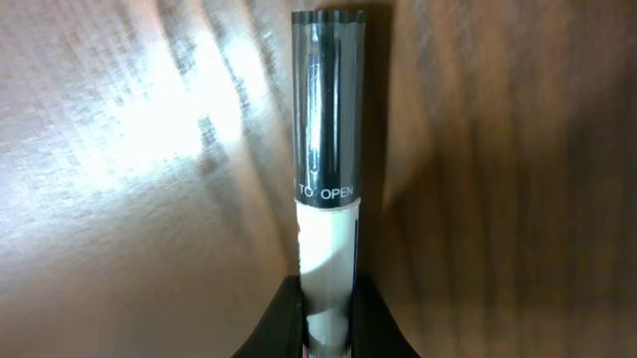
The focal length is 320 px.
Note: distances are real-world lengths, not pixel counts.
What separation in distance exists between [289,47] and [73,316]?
141mm

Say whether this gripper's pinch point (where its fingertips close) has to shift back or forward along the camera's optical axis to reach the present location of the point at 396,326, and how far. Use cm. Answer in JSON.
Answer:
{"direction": "back", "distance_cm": 3.1}

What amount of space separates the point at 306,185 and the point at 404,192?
2.8 centimetres

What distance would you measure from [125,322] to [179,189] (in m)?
0.073

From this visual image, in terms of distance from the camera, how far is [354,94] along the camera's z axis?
6.2 centimetres

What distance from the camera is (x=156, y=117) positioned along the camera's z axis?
0.280 ft

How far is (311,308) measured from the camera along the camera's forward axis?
7.8 centimetres

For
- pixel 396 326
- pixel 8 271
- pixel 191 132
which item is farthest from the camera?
pixel 8 271

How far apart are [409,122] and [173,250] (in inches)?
3.28

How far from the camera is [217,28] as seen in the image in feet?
0.239

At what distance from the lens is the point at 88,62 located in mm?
82

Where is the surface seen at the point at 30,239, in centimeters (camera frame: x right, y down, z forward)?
(-10.5, 2.2, 11.6)

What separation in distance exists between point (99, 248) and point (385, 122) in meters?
0.106

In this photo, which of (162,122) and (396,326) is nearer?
(396,326)

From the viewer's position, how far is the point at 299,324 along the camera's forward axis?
7.3cm

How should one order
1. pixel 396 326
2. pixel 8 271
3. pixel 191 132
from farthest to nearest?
pixel 8 271
pixel 191 132
pixel 396 326

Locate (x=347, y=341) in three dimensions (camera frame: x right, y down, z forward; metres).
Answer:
(0.007, 0.041, 0.082)

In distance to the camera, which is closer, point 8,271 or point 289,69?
point 289,69

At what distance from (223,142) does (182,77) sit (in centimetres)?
1.9

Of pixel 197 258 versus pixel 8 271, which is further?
pixel 8 271

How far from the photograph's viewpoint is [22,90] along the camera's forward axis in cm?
8.9

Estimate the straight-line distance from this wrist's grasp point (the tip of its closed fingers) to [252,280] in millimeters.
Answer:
23

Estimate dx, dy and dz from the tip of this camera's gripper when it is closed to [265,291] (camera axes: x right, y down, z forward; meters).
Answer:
(-0.017, 0.003, 0.010)

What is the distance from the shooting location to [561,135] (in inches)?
2.75

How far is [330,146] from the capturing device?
6.3cm

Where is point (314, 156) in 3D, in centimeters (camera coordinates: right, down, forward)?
(-0.1, -0.5, 6.5)

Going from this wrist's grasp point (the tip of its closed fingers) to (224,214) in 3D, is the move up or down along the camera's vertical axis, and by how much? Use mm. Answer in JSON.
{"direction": "up", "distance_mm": 23}
